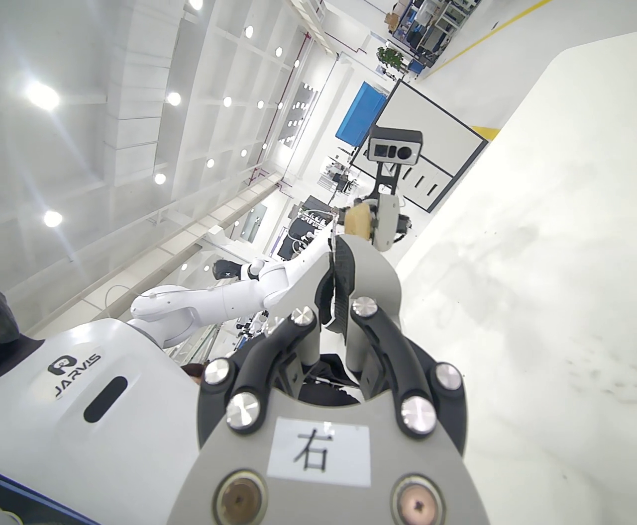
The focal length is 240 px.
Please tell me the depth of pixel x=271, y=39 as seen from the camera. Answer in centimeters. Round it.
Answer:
~461 centimetres
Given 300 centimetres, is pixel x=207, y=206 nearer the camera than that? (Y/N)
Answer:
N
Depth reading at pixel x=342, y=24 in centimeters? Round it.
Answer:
~532 centimetres
